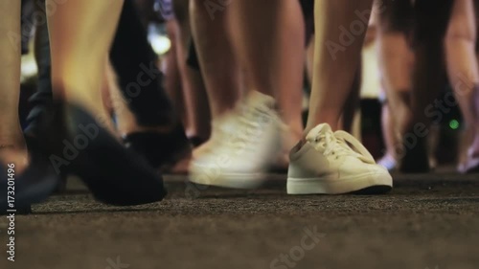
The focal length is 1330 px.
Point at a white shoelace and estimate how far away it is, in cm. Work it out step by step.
Pixel: (343, 145)
Edge pixels: (316, 137), (374, 159)
Apparent size = √((374 − 316)² + (159 − 137)²) = 62 px
Real size ≈ 11.9 cm
Depth = focal length × real size ÷ apparent size = 1330 × 11.9 ÷ 62 = 255.3 cm
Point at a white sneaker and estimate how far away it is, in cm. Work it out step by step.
Pixel: (334, 166)
Edge pixels: (289, 159), (390, 175)
Apparent size = √((390 − 289)² + (175 − 159)²) = 102 px
Real size ≈ 19.7 cm
Depth = focal length × real size ÷ apparent size = 1330 × 19.7 ÷ 102 = 256.9 cm
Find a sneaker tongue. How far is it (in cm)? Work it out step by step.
Pixel: (260, 100)
Edge pixels: (246, 98), (275, 102)
Apparent size = √((275 − 246)² + (102 − 98)²) = 29 px
Real size ≈ 5.9 cm
Depth = focal length × real size ÷ apparent size = 1330 × 5.9 ÷ 29 = 270.6 cm
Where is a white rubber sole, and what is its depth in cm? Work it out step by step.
Pixel: (338, 184)
Edge pixels: (286, 188), (392, 181)
Apparent size = √((392 − 286)² + (188 − 181)²) = 106 px
Real size ≈ 20.3 cm
Depth = focal length × real size ÷ apparent size = 1330 × 20.3 ÷ 106 = 254.7 cm
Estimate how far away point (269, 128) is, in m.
2.714
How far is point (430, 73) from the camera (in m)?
4.011
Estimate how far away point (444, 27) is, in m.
4.048
